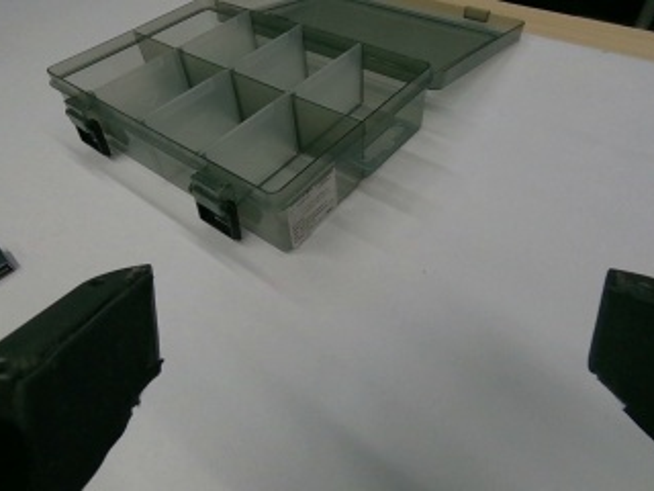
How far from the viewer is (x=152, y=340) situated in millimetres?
85

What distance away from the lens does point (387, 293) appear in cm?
19.9

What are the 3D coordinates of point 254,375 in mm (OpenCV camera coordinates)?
(-29, 52, 180)

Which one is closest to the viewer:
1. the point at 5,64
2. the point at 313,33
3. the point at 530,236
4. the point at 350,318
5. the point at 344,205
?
the point at 350,318

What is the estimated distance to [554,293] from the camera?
0.19 m

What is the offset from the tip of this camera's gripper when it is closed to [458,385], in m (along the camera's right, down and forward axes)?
(0.041, 0.047, 0.056)

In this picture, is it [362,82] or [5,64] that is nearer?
[362,82]

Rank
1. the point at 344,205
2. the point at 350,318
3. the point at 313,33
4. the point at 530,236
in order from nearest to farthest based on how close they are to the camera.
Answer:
the point at 350,318, the point at 530,236, the point at 344,205, the point at 313,33

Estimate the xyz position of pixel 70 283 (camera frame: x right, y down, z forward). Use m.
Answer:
(-0.126, 0.019, 0.218)

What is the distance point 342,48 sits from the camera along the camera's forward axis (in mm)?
277

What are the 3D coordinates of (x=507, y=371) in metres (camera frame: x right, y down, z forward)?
(0.070, 0.048, 0.170)

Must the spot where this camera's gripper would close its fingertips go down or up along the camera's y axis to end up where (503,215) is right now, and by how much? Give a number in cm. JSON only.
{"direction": "up", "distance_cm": 2.1}

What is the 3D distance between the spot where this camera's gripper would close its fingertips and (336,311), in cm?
8.6

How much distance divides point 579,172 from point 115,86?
0.27m

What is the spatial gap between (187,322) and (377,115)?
0.13 metres

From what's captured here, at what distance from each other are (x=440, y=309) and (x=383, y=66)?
154 mm

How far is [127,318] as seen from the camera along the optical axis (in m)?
0.08

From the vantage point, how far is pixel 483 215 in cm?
22.6

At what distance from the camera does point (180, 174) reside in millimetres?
237

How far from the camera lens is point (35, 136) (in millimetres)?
304

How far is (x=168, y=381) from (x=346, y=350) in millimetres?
74

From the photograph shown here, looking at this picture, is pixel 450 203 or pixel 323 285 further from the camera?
pixel 450 203

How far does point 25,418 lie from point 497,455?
0.15 m

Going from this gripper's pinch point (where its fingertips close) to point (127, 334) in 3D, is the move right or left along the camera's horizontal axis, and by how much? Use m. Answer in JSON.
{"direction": "left", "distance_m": 0.044}

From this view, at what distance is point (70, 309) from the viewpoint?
0.07 metres

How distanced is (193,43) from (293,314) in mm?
197
